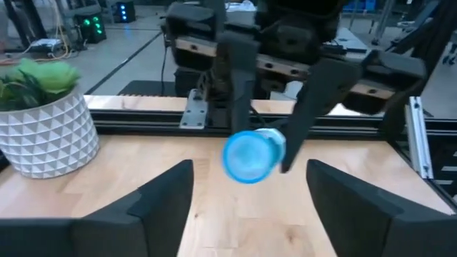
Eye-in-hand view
left/right shift for the potted plant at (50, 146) - Left: 283 mm
forward reach from the jaw tips to the potted plant - 219 mm
